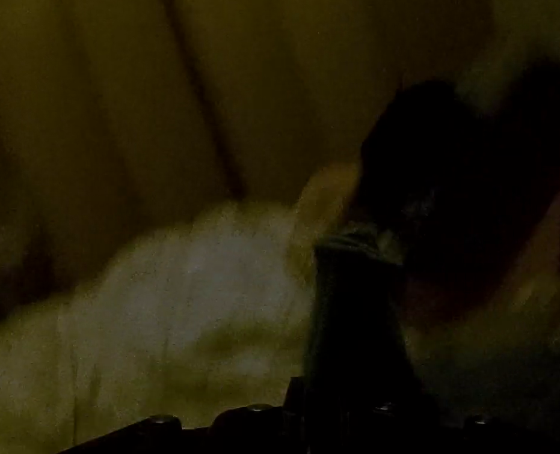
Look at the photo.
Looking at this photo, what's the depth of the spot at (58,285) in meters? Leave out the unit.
1.50
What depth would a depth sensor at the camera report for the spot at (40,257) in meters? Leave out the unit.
1.46
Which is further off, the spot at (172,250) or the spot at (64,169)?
spot at (64,169)
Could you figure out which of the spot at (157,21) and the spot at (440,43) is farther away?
spot at (440,43)
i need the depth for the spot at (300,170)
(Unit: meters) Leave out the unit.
1.66
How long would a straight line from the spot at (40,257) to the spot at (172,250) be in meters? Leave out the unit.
1.07
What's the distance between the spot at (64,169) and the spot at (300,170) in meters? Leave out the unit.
0.86
